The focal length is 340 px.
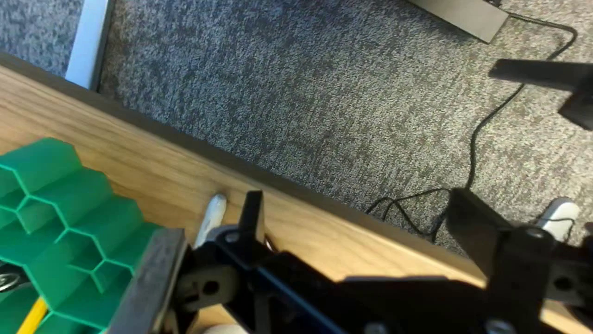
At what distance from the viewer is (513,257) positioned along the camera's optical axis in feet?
0.322

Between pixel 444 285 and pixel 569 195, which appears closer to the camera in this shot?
pixel 444 285

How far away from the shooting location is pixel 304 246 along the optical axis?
21.6cm

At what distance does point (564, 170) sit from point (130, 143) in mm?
1065

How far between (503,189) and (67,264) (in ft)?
3.344

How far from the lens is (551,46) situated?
818 mm

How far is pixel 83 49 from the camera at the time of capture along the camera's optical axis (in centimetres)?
91.3

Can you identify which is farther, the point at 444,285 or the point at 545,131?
the point at 545,131

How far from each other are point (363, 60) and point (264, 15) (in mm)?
280

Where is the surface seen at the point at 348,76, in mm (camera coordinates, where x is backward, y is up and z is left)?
(-895, 241, -137)

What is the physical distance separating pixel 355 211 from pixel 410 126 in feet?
2.490

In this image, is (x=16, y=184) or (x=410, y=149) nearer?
(x=16, y=184)

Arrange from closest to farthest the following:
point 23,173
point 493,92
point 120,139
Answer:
point 23,173 → point 120,139 → point 493,92

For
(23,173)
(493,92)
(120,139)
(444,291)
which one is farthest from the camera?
(493,92)

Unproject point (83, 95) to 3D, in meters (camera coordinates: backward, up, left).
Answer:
(-0.199, 0.042, 0.125)

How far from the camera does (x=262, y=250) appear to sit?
10.4cm

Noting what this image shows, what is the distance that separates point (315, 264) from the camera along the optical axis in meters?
0.220

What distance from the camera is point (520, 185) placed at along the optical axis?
92.5 cm

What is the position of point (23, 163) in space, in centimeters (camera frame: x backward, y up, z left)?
(-18.1, 0.2, 14.5)

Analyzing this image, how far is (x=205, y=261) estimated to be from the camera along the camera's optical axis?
111mm

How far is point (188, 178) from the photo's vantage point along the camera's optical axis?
207mm

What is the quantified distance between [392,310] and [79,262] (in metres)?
0.188

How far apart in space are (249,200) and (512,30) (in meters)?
0.934
